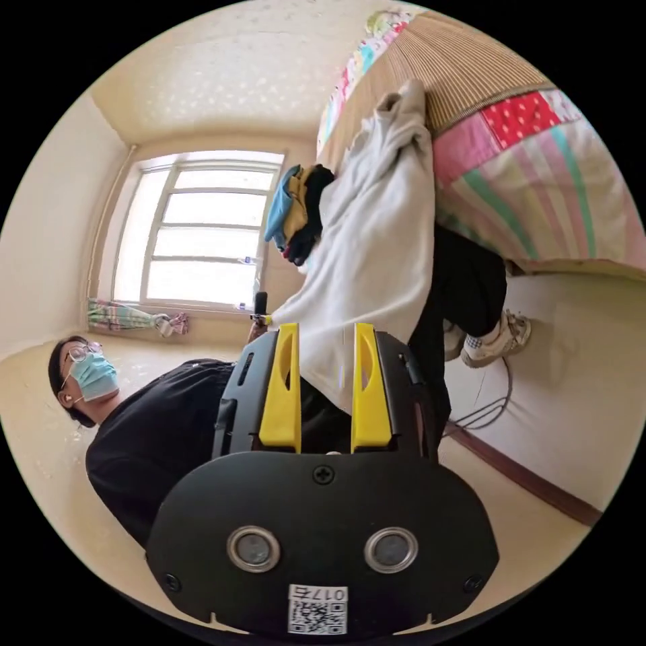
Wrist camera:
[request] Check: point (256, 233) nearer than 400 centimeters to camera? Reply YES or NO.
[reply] YES
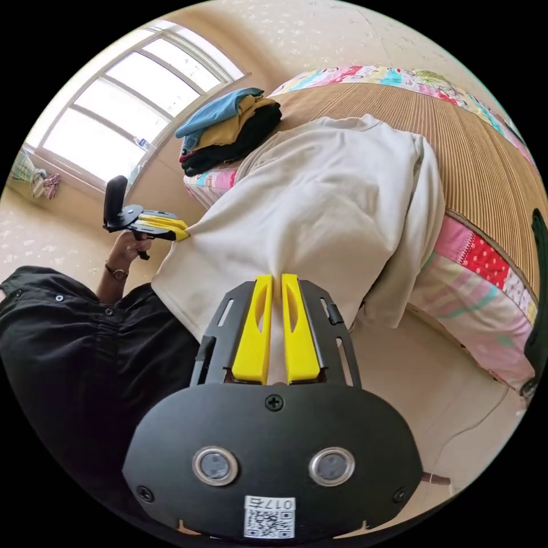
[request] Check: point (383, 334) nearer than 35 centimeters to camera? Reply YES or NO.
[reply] NO
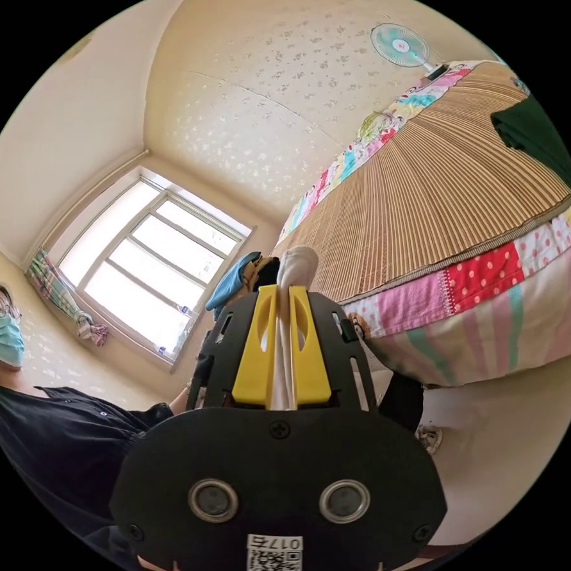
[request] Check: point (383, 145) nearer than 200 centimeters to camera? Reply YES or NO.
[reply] YES
